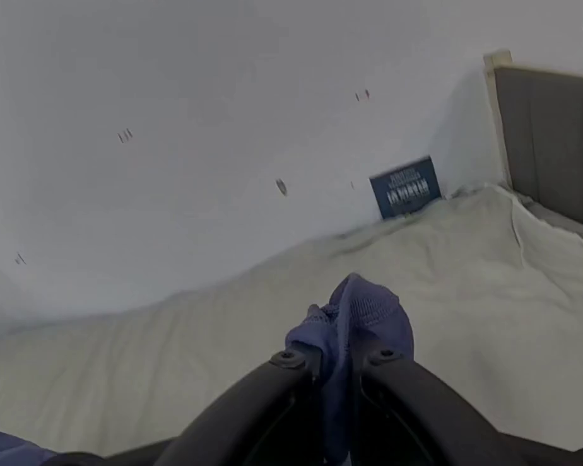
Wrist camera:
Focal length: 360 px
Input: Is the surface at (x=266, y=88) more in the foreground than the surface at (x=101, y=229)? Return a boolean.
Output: true
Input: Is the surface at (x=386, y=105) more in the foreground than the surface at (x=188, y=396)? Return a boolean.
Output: false
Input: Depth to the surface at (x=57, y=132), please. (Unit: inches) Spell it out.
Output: thirty-four inches
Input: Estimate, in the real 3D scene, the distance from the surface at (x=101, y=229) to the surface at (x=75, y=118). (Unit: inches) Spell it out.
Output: thirteen inches
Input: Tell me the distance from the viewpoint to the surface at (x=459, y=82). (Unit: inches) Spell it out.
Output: thirty-one inches
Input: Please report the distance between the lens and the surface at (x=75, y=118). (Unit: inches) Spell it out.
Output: thirty-three inches
